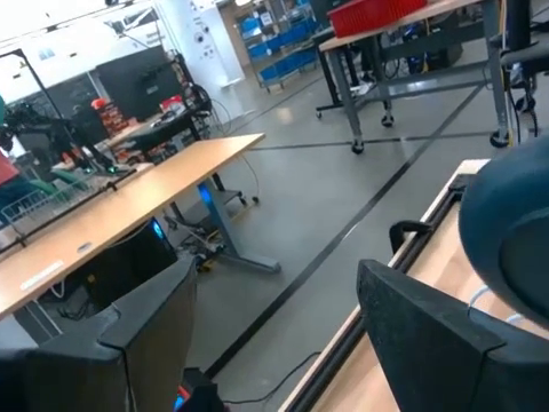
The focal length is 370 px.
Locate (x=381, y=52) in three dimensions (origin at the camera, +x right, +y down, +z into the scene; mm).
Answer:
(938, -1361, 3366)

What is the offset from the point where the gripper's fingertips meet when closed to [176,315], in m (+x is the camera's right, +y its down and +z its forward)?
(-0.023, 0.004, -0.029)

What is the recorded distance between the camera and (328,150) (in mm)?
3711

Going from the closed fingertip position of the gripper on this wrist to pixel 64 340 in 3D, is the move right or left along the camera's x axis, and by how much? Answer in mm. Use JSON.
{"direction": "left", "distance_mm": 35}

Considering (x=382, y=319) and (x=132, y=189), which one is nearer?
(x=382, y=319)

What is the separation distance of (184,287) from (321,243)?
2.336 meters

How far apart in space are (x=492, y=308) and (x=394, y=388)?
552 millimetres

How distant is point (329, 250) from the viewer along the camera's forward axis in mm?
2297

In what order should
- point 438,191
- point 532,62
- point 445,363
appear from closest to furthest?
point 445,363 → point 532,62 → point 438,191

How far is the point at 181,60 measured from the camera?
2.876 metres

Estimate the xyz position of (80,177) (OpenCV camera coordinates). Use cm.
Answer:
(-121.8, -17.6, 223.2)

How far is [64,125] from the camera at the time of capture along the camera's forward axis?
2.633 m

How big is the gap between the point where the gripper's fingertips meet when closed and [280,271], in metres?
2.213

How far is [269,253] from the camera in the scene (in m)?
2.523

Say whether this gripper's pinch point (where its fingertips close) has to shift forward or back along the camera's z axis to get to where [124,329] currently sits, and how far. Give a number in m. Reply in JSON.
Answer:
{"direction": "back", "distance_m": 0.047}

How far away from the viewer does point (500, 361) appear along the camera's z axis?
5.8 centimetres

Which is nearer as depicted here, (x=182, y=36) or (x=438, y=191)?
(x=438, y=191)

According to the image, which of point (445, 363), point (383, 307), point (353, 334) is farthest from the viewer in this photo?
point (353, 334)

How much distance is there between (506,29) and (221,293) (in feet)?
6.215

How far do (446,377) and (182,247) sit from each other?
300.2 centimetres

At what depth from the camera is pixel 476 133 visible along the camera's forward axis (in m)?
2.909

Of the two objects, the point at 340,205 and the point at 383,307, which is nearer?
the point at 383,307

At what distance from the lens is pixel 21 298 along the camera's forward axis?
4.506 ft

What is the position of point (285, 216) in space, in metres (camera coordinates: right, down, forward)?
(0.077, 0.085, 2.882)

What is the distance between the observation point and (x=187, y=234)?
3137mm

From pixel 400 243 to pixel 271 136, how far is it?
4.168 m

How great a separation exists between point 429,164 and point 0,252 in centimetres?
283.4
